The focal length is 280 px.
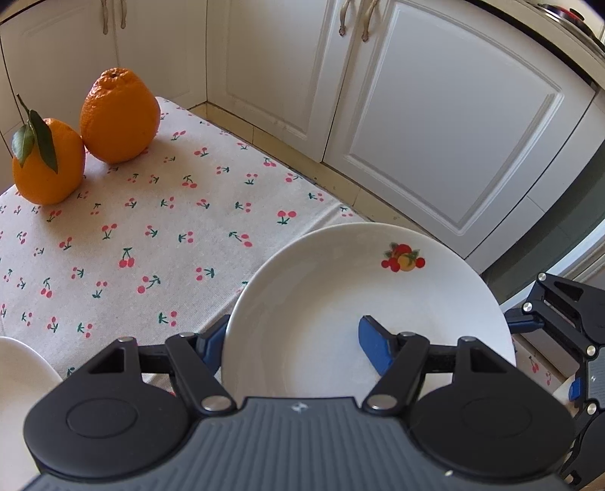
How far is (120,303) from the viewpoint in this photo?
157 mm

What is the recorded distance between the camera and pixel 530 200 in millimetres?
539

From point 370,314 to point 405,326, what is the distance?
25 millimetres

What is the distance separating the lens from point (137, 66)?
0.702 metres

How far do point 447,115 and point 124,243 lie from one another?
0.711 metres

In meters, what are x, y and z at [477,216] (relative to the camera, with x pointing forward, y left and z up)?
(0.688, -0.509, 0.107)

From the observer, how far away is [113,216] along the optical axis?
0.632 feet

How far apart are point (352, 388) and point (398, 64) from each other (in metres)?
0.718

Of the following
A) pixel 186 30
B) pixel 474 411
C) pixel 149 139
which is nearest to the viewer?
pixel 474 411

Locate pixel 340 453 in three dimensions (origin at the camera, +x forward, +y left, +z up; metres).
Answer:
(0.044, -0.008, -0.039)

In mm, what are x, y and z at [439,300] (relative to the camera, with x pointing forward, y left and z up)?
(170, -94, -31)

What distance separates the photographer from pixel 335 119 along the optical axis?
78.9 centimetres

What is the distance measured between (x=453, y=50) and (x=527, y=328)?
0.621 metres

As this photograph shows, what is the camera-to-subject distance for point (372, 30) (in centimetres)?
52.4

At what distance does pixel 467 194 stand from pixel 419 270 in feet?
2.147

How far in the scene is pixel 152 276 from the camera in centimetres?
17.2

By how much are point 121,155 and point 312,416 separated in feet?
0.865

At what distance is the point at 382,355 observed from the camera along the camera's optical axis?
0.357 ft

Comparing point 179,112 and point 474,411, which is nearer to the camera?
point 474,411

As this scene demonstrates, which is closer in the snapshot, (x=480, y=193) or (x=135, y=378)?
(x=135, y=378)

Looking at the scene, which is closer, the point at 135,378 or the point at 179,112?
the point at 135,378

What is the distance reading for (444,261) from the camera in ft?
0.557

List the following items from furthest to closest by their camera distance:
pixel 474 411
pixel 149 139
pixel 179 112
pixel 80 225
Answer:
pixel 179 112, pixel 149 139, pixel 80 225, pixel 474 411
